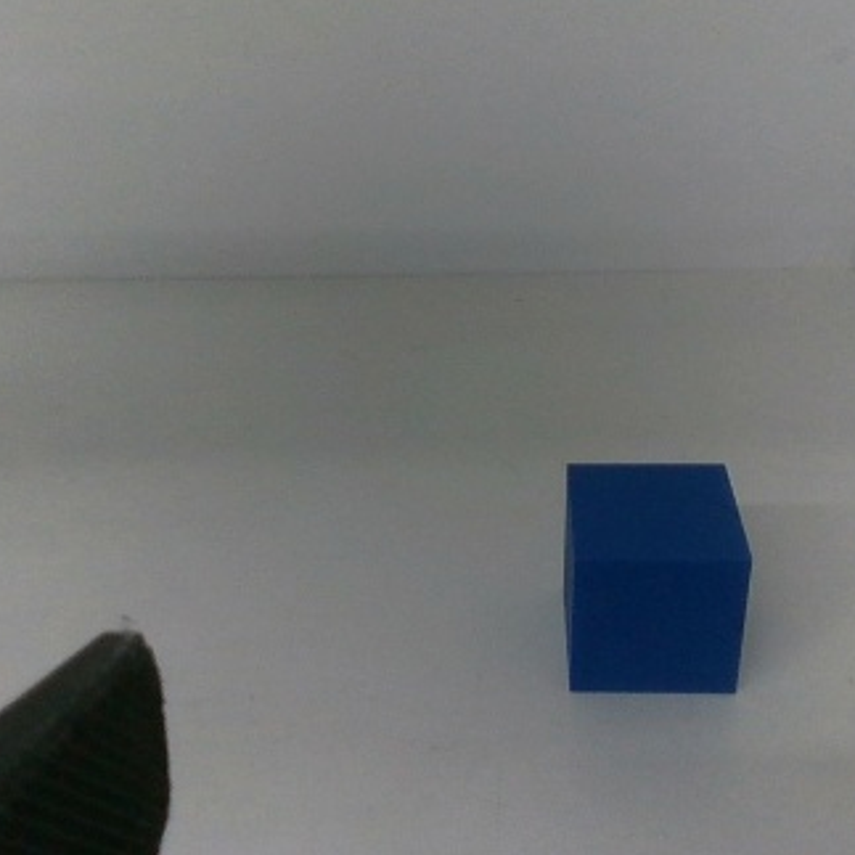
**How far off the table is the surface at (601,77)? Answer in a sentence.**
Its height is 102 mm.

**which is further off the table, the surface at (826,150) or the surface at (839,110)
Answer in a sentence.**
It's the surface at (839,110).

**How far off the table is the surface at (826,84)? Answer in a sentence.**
Its height is 99 mm.

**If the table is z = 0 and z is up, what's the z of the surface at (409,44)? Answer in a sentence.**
It's 118 mm up.

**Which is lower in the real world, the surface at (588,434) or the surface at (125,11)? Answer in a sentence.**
It's the surface at (588,434).

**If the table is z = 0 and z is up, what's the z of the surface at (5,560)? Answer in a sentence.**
It's 0 mm up.

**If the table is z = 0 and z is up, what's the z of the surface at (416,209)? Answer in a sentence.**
Its height is 32 mm.

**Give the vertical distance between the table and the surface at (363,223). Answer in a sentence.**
Its height is 25 mm.

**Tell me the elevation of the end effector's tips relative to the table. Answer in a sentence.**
The drop is 174 mm.

